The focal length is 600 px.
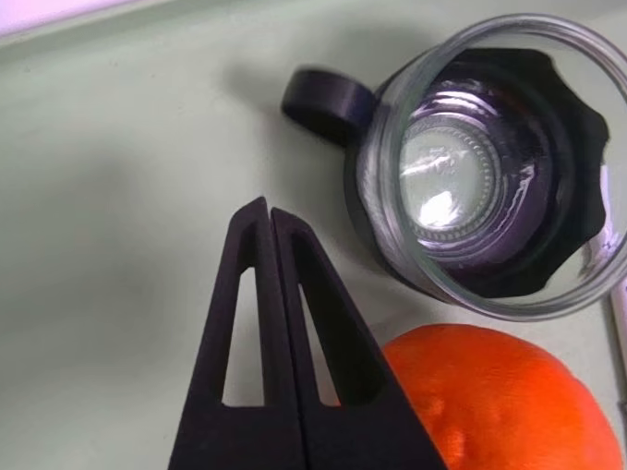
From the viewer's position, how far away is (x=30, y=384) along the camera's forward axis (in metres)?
0.176

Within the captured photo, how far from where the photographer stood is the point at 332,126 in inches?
7.17

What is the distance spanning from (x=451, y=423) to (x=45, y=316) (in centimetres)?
12.2

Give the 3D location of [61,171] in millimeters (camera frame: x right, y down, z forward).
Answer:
(-79, -20, 177)

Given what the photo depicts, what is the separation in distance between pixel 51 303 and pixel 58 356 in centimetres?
1.7

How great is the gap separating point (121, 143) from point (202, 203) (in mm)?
32

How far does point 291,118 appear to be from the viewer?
190mm

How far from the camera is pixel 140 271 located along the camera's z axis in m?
0.184

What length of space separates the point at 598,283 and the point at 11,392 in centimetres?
18.8

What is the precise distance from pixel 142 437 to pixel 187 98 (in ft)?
0.360

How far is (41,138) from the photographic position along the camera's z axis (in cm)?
17.6

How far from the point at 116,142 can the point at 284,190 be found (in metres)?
0.056

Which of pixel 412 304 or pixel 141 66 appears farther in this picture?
pixel 412 304

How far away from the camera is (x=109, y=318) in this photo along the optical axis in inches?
7.14

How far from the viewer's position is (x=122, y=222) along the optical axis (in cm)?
18.2

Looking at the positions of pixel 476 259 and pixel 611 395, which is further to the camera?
pixel 611 395

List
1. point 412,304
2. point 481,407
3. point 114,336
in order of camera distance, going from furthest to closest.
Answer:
point 412,304 → point 114,336 → point 481,407

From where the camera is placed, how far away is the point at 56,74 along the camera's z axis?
17.7 centimetres

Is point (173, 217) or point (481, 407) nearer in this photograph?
point (481, 407)

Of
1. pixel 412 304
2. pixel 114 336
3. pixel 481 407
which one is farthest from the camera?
pixel 412 304

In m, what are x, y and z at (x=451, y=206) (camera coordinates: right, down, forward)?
(0.042, -0.009, 0.194)

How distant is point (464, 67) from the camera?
0.604 feet

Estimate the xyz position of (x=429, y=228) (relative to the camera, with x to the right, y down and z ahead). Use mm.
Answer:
(35, -2, 192)
